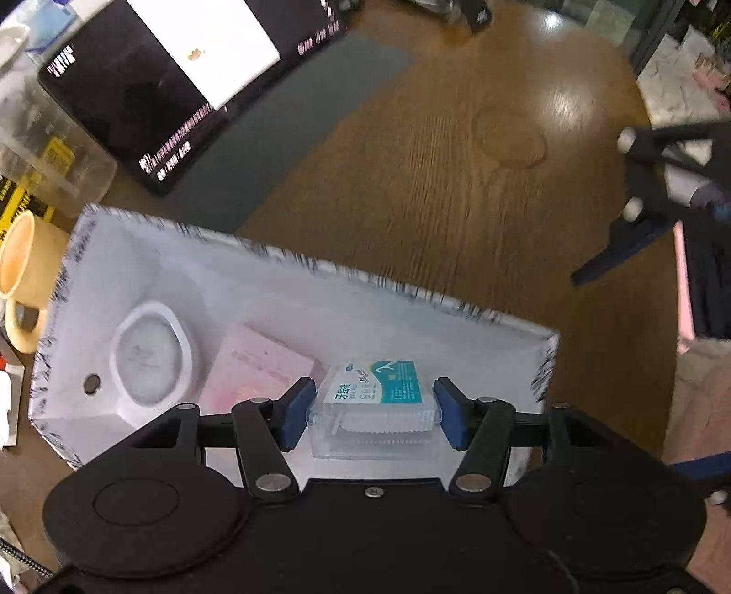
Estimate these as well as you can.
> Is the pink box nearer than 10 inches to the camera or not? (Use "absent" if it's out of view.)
Yep.
